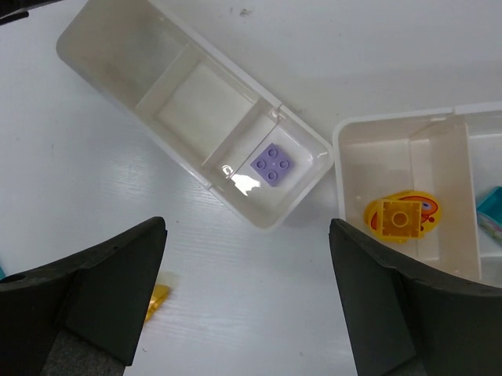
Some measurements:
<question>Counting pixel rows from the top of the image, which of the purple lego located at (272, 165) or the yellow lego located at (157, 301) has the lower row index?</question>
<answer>the purple lego</answer>
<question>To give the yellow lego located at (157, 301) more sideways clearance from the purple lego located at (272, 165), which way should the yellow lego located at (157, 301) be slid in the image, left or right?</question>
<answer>left</answer>
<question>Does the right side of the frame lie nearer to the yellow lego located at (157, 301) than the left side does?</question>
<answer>no</answer>
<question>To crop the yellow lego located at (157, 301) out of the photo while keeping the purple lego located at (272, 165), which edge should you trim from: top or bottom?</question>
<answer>bottom</answer>
